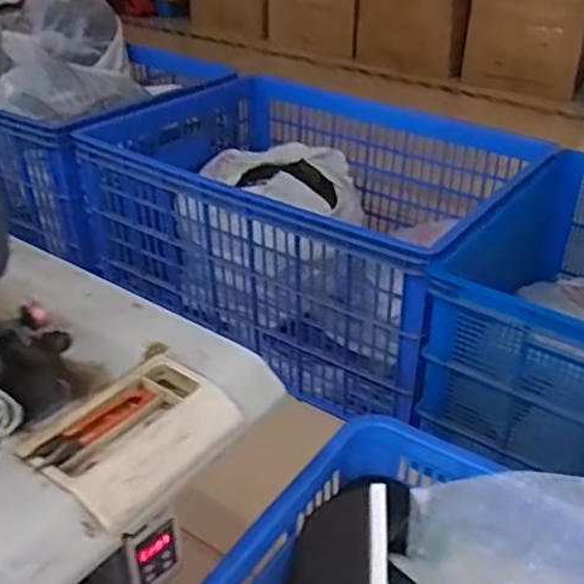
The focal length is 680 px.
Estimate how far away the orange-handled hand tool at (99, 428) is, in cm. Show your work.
Edges: (35, 468), (155, 389)
Real span across the line of sight ≈ 11.6 cm
Apparent span = √((155 - 35)² + (468 - 389)²) = 144 px
Depth = focal length × real span / apparent span = 680 × 11.6 / 144 = 54.8 cm
